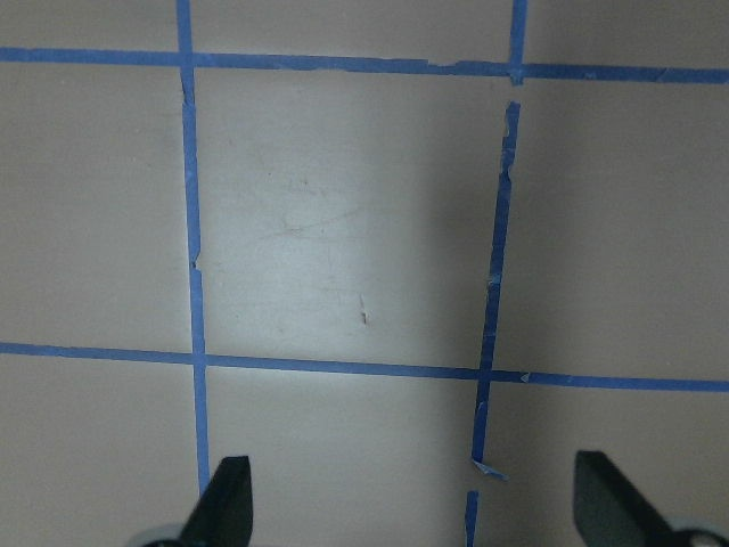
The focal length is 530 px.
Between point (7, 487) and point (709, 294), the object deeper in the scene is point (7, 487).
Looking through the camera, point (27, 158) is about 412 mm away.
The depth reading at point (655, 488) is 460 mm.
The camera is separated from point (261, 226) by 417 mm.
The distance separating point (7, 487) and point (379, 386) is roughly 365 mm.
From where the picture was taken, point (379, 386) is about 448 mm away.
